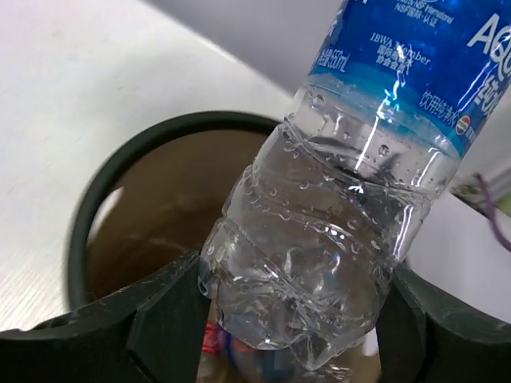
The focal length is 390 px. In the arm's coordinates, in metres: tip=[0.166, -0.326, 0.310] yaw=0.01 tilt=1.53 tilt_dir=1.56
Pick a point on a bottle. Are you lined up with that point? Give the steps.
Bottle: at (323, 228)
Where the gripper would land if it went straight down: (292, 255)
Gap right in the image ≈ -0.006 m (measured in the arm's xy plane; from this camera angle, the point appears right of the landing spot)
Gap up in the image ≈ -0.010 m (measured in the arm's xy plane; from this camera angle, the point appears above the landing spot)
Image right, in the arm's axes = (cos(yaw), sin(yaw)) = (cos(0.01), sin(0.01)) = (1.000, 0.010)
Image up, in the arm's axes = (-sin(yaw), cos(yaw)) = (-0.010, 1.000)
Move = gap right * image right + gap up * image up = -0.006 * (1.000, 0.010) + (-0.010) * (-0.010, 1.000) = (-0.006, -0.010) m
Goal = tip + move = (0.166, -0.326) + (-0.006, -0.010) = (0.160, -0.336) m
Length of the move = sqrt((-0.006)^2 + (-0.010)^2) = 0.012 m
Lined up (within 0.02 m)? 0.012 < 0.02, so yes
